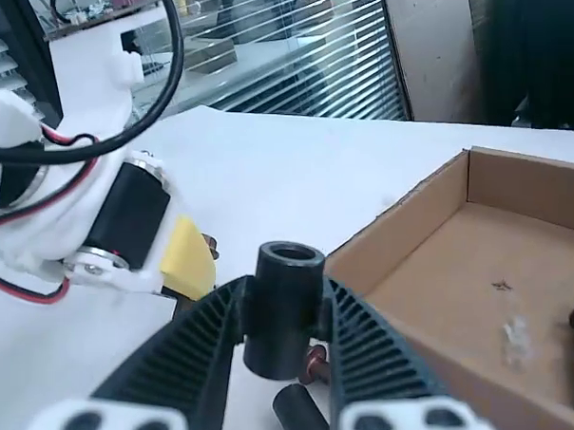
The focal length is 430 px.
Of the surface at (130,316) and the surface at (126,401), the more distant from the viewpoint is the surface at (130,316).
The surface at (318,156) appears at a camera distance of 0.419 m.
The distance from the camera to the surface at (131,393) comes out to 0.082 m.
The surface at (493,214) has a depth from the camera of 0.285 m.
Of the surface at (515,327) and the surface at (309,291), the one farther from the camera is the surface at (515,327).
